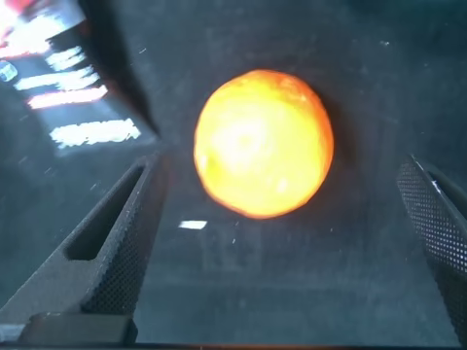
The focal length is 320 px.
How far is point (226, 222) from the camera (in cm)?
24.7
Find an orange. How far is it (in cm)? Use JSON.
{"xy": [264, 147], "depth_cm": 13.7}
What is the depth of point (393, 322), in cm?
28.8
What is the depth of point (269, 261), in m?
0.263
